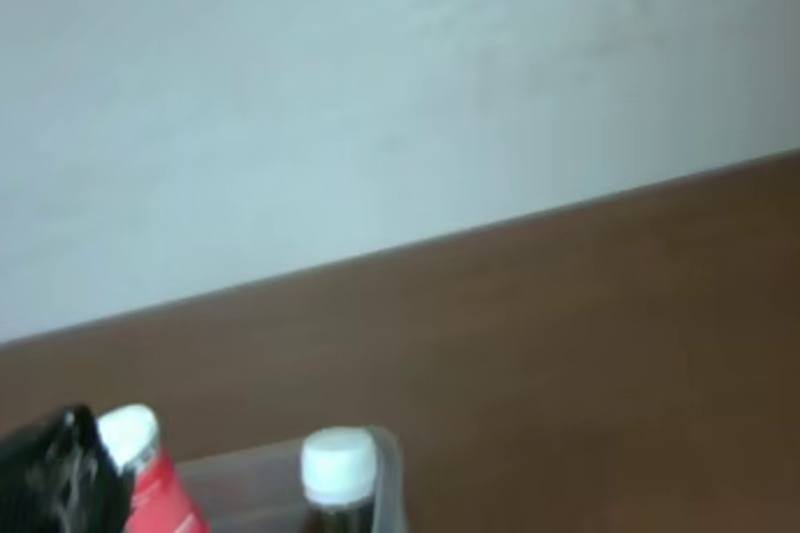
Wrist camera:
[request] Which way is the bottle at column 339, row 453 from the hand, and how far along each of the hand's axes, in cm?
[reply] Looks like 5.1 cm left, 15.8 cm down and 15.5 cm forward.
